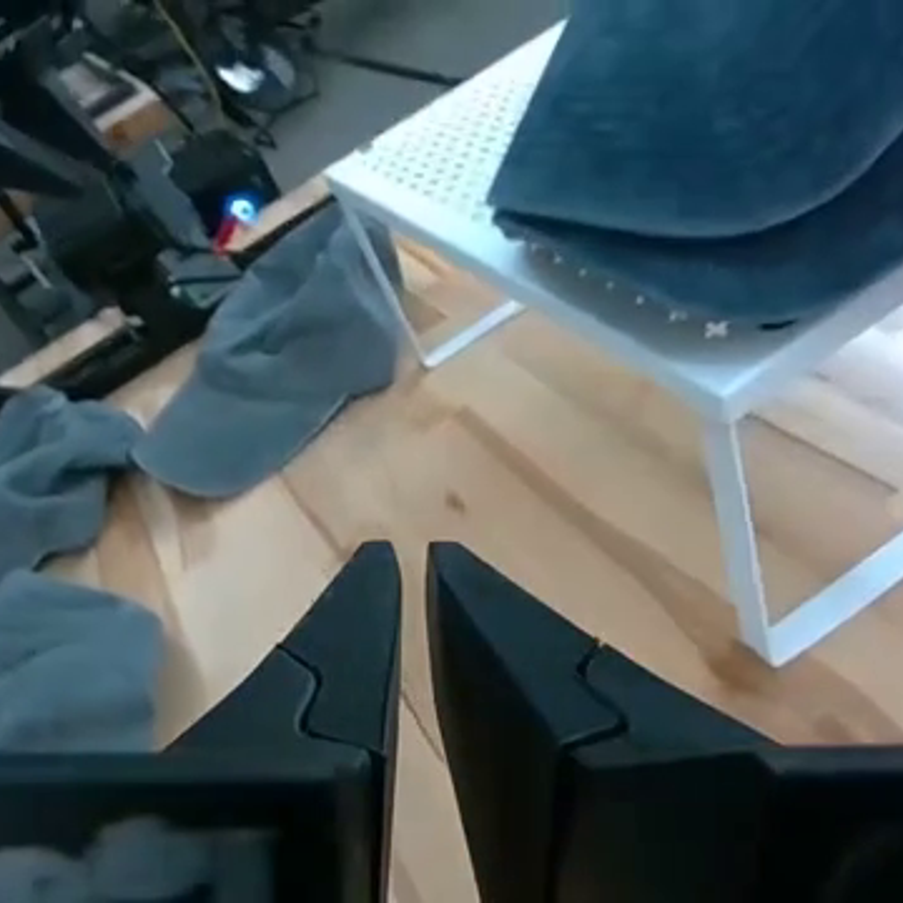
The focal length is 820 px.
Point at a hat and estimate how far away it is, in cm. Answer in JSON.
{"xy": [299, 339], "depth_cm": 57.6}
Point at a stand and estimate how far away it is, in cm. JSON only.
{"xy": [412, 184], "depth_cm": 43.6}
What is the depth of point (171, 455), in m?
0.58
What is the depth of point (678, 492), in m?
0.41
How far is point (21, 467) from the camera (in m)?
0.57
